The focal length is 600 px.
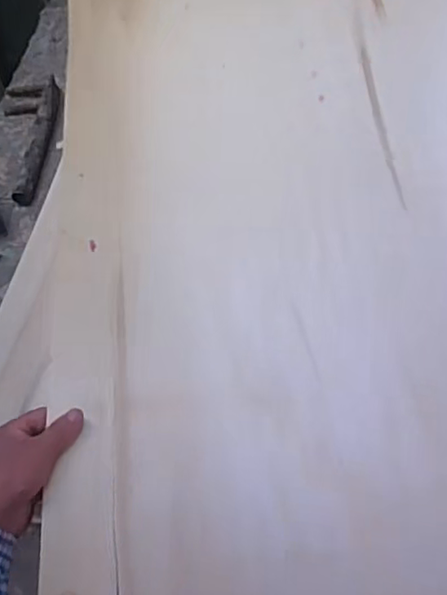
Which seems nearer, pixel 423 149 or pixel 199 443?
pixel 199 443

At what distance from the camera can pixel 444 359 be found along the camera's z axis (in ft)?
1.89

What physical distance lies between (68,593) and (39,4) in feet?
4.22

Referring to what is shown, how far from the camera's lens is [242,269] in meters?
0.68

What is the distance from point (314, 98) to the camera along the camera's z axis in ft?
2.43

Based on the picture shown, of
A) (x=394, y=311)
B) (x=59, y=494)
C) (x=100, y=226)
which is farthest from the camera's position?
(x=100, y=226)

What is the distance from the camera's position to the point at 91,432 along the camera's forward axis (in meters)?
0.58

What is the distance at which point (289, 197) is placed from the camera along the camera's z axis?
704 millimetres

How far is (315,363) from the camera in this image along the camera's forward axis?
61.8cm

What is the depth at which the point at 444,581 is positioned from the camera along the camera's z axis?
512mm

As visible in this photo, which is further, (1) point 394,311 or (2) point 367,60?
(2) point 367,60

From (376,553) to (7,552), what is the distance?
0.32m

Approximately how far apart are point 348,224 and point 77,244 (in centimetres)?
30.7

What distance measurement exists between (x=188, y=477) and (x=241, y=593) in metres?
0.11

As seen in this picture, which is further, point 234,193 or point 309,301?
point 234,193

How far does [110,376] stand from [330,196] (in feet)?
1.05

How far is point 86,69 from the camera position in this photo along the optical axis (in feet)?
2.65

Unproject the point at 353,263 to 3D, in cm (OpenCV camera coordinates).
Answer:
(14.0, -3.7, 65.0)

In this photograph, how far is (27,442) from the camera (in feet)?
1.76

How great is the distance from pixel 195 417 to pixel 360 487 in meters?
0.17

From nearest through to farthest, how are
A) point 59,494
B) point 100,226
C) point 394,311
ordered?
point 59,494 → point 394,311 → point 100,226

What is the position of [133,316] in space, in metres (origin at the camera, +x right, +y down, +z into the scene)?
(-0.100, 0.021, 0.654)

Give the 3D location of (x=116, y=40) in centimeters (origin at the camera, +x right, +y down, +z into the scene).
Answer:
(-16.2, -38.8, 88.6)
